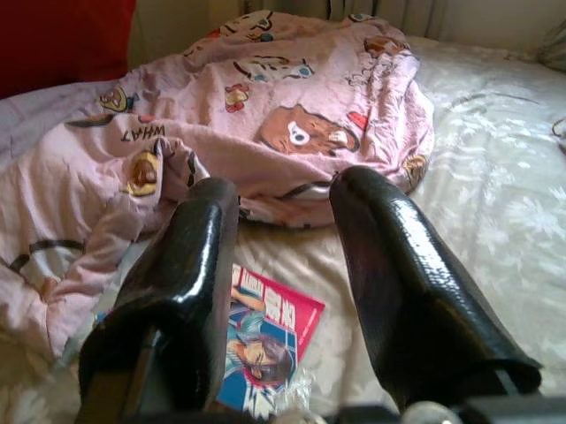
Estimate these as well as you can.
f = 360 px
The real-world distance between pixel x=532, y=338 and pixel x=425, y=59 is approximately 92 centimeters.
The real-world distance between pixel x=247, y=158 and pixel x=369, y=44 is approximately 70 centimeters.
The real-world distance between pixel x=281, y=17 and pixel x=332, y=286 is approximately 102 centimeters.
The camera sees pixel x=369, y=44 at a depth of 100 centimeters.
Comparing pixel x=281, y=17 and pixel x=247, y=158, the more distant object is pixel x=281, y=17.
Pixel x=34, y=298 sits 38 centimeters from the camera.
